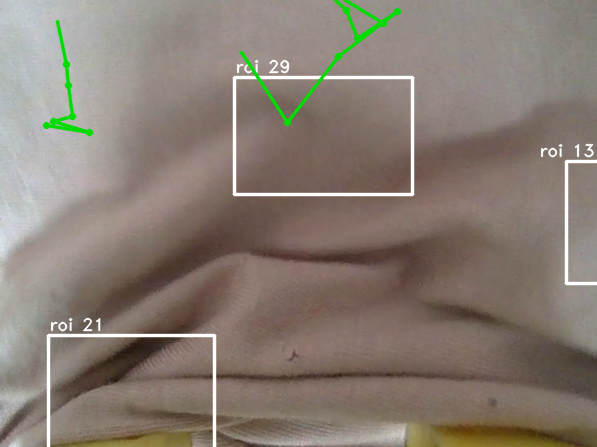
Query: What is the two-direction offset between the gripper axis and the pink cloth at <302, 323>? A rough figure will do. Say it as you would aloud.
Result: zero inches to the right, then one inch up
